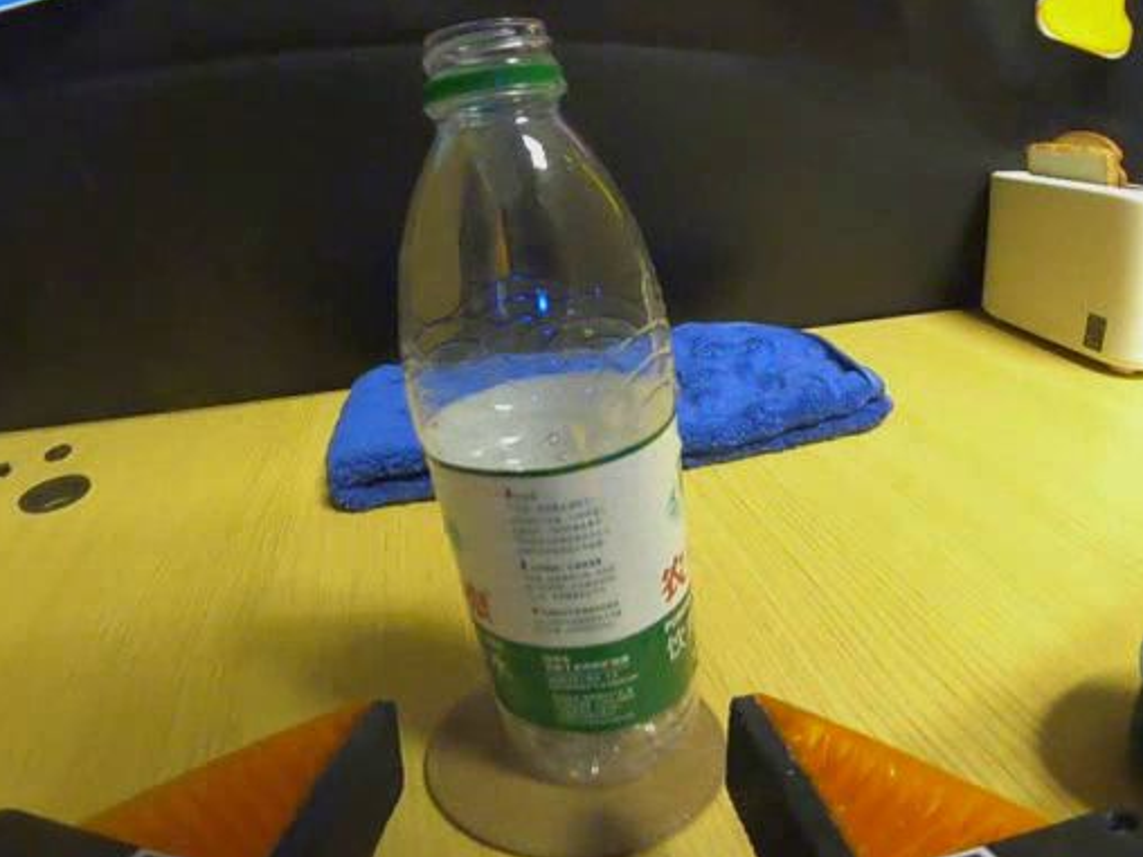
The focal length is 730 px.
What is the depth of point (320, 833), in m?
0.09
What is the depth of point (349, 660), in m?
0.26
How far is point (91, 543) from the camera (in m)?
0.33
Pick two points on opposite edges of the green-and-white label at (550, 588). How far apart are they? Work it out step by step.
Real size ≈ 5.1 cm
Edges: (467, 600), (685, 569)
Size in the image = √((685 − 467)² + (600 − 569)²) = 220 px
